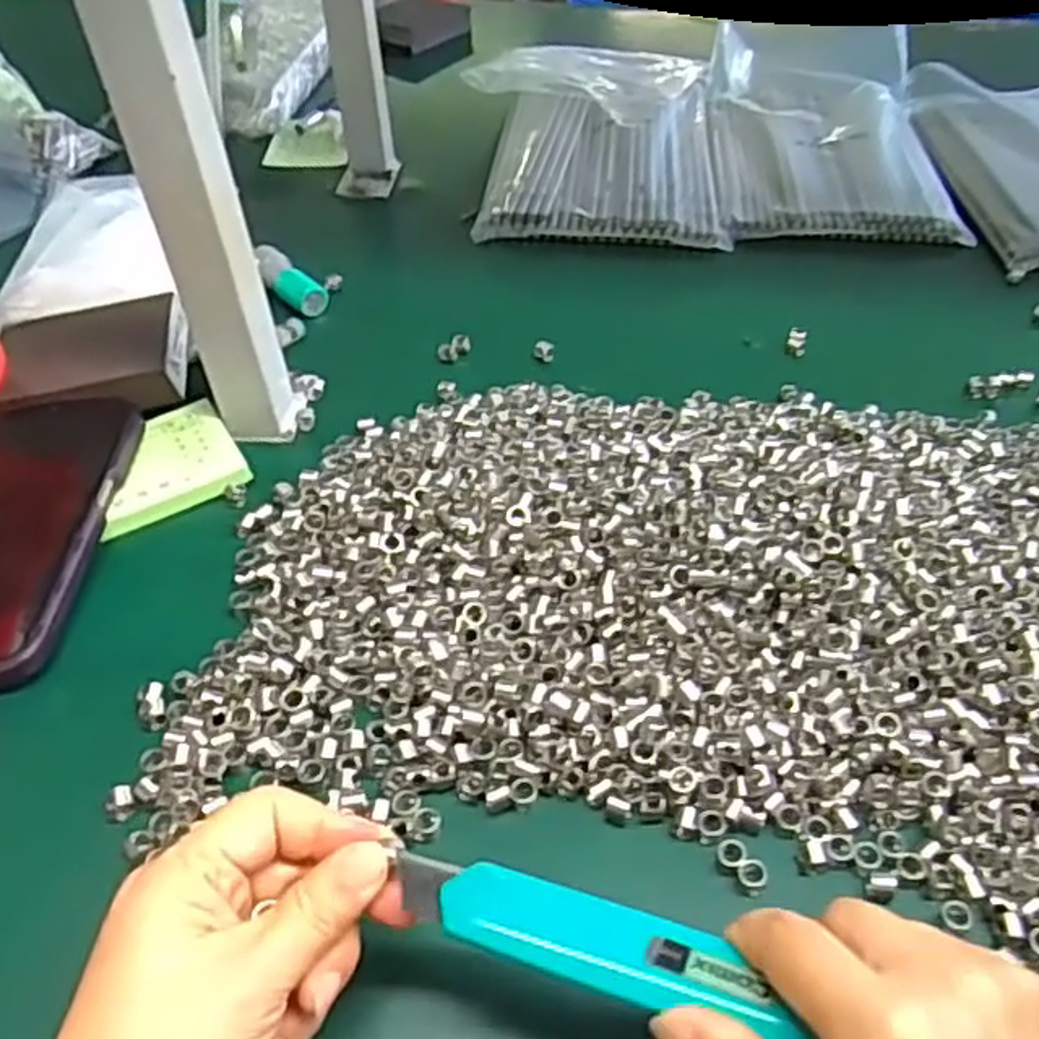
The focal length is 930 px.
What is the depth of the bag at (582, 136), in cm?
77.5
